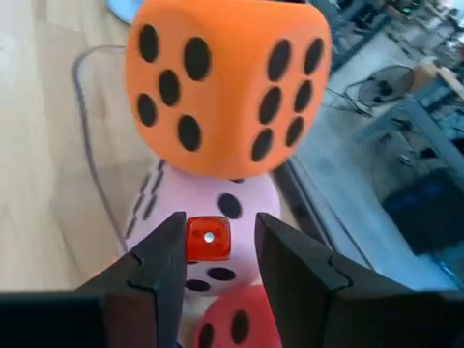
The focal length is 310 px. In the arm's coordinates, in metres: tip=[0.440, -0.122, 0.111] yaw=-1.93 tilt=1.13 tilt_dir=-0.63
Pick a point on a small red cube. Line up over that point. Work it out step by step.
Small red cube: pixel (205, 240)
Going straight down, the gripper lands at: (225, 226)
Gap right in the image: about -0.009 m
Gap up in the image: about -0.008 m
Image right, in the arm's axes = (cos(yaw), sin(yaw)) = (cos(-1.93), sin(-1.93)) = (-0.352, -0.936)
Image up, in the arm's axes = (-sin(yaw), cos(yaw)) = (0.936, -0.352)
Move = gap right * image right + gap up * image up = -0.009 * (-0.352, -0.936) + (-0.008) * (0.936, -0.352) = (-0.004, 0.011) m
Goal = tip + move = (0.440, -0.122) + (-0.004, 0.011) = (0.436, -0.111) m
Length of the move = sqrt((-0.004)^2 + 0.011^2) = 0.012 m
Lined up to begin with (within 0.02 m)? 0.012 < 0.02, so yes
